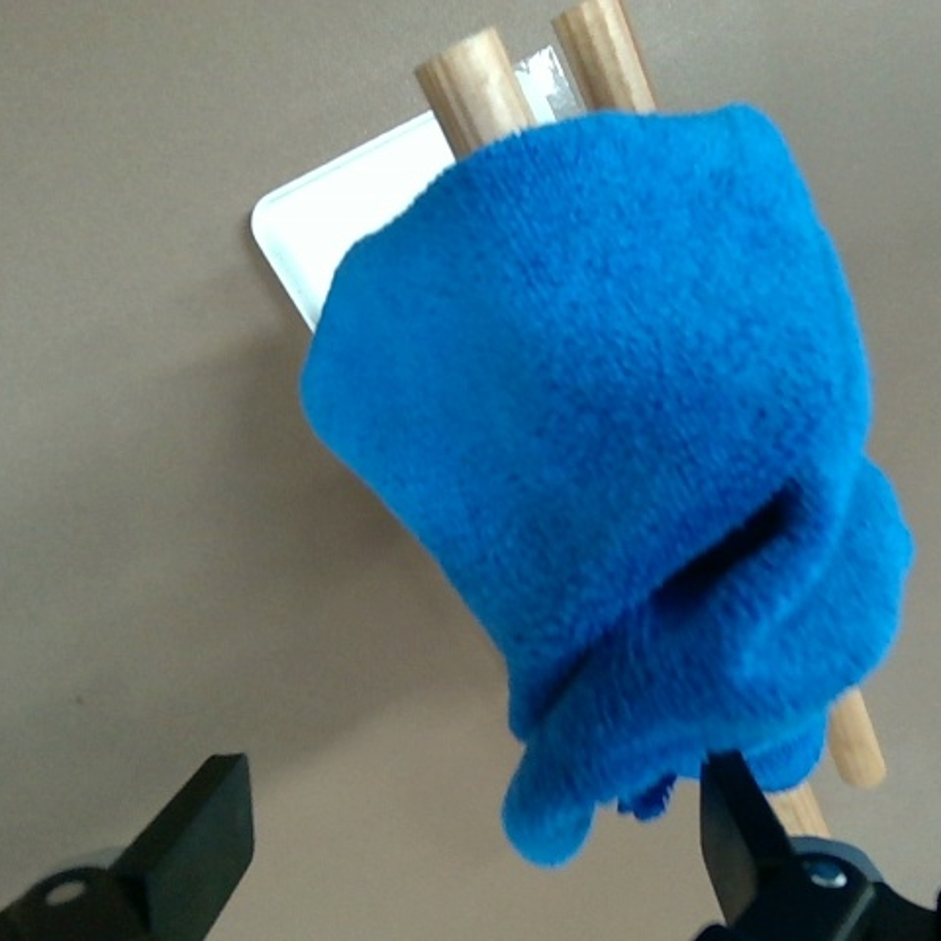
Depth of the towel near (589, 371) from the viewer?
110 millimetres.
how far is the towel near (589, 371) off the gripper centerline, left or right?
Right: 19 millimetres.
To get the towel near (589, 371) straight ahead of the gripper, up or down in its camera view?
Up.
